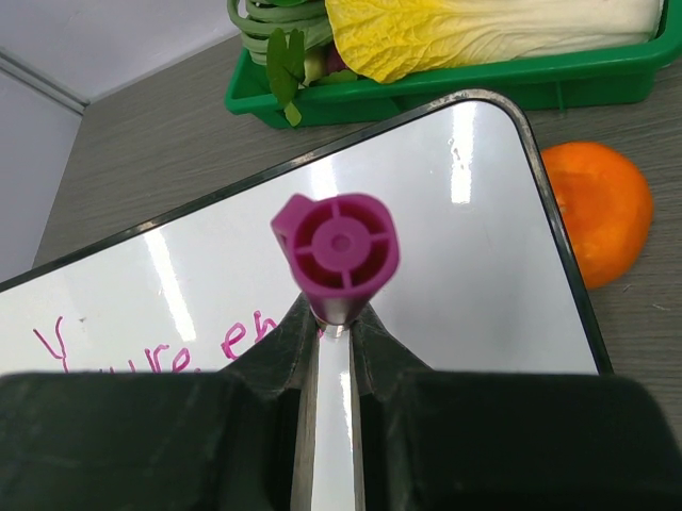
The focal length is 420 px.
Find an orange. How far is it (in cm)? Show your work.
Position in the image: (597, 226)
Edges: (585, 142), (628, 269)
Span in the image = √((628 - 585)² + (269 - 142)²) = 134 px
Actual span ≈ 7.4 cm
Depth = focal length × actual span / span in the image = 420 × 7.4 / 134 = 23.2 cm
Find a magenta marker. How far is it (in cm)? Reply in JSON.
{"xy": [337, 249], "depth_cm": 6.1}
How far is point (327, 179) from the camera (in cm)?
19.7
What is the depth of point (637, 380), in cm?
23.0
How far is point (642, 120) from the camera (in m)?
0.271
